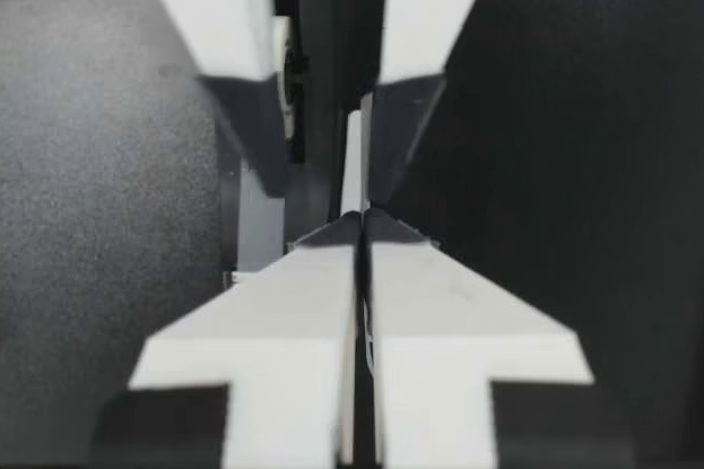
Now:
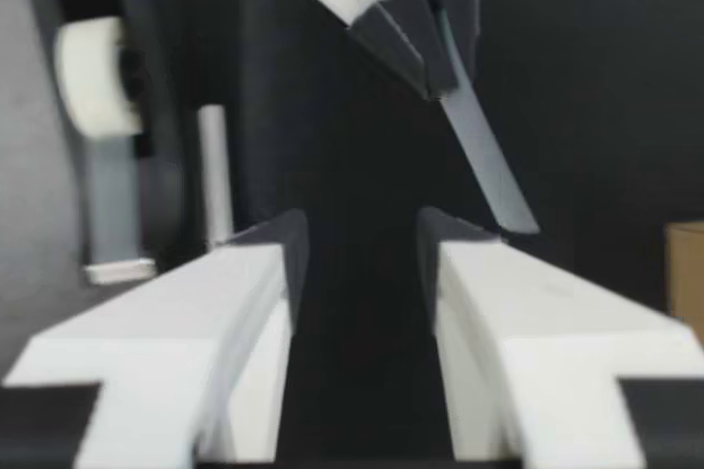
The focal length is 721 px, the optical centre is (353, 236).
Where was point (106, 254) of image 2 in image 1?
[245, 261]
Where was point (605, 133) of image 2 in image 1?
out of view
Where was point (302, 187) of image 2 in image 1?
[437, 203]
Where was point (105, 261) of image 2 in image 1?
[245, 267]
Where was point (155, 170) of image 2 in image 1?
[304, 176]
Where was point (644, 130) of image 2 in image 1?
out of view
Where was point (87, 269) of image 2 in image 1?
[230, 274]
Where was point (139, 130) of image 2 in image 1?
[292, 134]
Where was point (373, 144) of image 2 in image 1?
[518, 172]
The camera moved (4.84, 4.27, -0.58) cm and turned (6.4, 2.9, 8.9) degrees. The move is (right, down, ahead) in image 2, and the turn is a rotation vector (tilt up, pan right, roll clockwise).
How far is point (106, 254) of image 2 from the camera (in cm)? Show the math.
In image 1: (245, 261)
Lens distortion: small
Corrected for the turn = (245, 261) rotated by (-6.4, -2.9, -8.9) degrees = (218, 362)
Disparity in x = 218 - 106 = 112 px
Pixels from centre = 218 - 353 = -135 px
Depth = (focal length × move right - pixels from centre × move ahead) / disparity = (721 × 4.84 - (-135) × (-0.58)) / 112 = (3489.64 - 78.3) / 112 = 3411.34 / 112 = 30.5 cm
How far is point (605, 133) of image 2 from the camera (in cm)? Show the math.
In image 1: out of view, so can't triangulate
Depth by eye ≈ 35.0 cm
